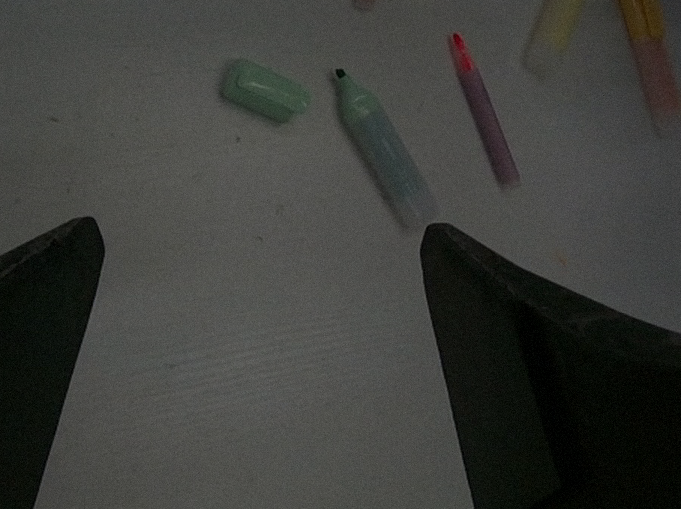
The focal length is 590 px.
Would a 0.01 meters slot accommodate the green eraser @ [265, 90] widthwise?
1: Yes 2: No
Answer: 2
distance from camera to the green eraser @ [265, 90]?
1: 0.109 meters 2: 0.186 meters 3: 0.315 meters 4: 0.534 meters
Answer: 3
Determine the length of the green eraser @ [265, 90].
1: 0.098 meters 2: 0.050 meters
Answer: 2
